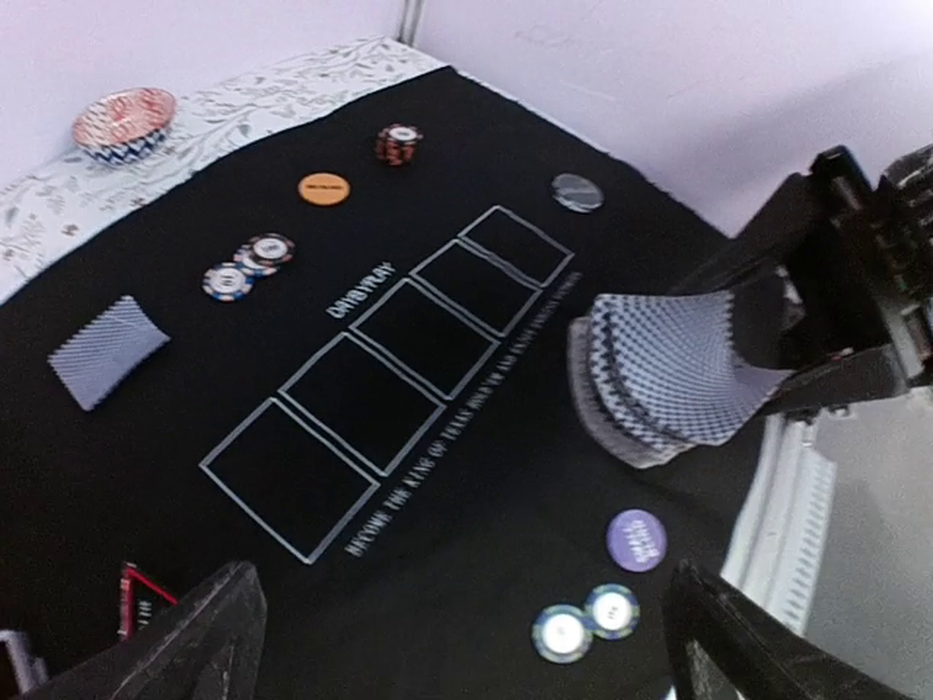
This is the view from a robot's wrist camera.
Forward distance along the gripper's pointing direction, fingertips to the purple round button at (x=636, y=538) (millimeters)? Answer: About 173 mm, forward only.
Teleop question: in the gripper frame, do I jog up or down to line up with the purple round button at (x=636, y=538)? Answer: Move the gripper down.
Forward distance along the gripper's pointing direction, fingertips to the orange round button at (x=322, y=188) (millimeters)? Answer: About 417 mm, forward only.
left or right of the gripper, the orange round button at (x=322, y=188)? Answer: It's left for the orange round button at (x=322, y=188).
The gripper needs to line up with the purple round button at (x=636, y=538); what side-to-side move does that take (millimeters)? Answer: Approximately 125 mm right.
